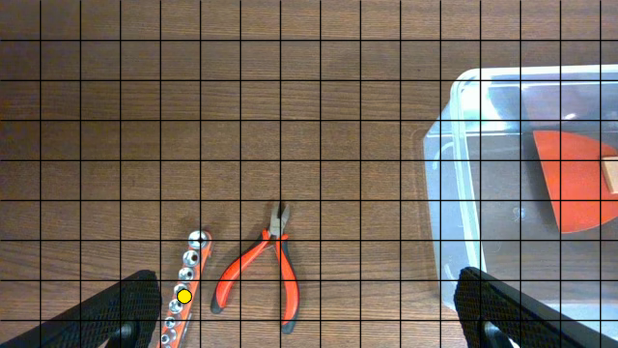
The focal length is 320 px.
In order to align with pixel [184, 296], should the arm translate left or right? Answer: left
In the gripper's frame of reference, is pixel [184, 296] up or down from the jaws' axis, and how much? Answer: down: 0.135 m
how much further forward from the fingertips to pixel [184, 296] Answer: 0.120 m
